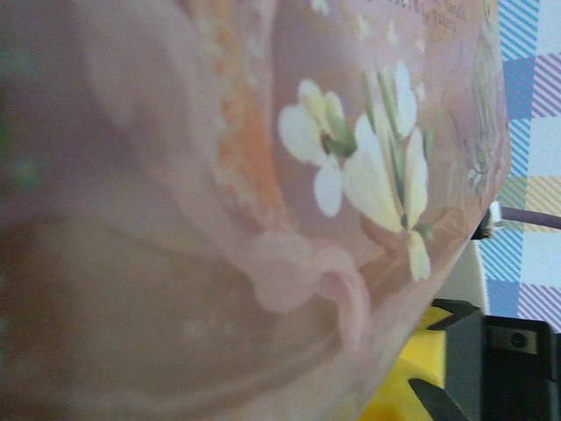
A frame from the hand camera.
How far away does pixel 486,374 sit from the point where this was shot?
14.1 cm
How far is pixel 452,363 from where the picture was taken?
10.7 cm
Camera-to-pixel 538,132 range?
51.6 cm
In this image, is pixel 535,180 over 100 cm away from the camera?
no
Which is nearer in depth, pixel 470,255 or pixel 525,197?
pixel 470,255
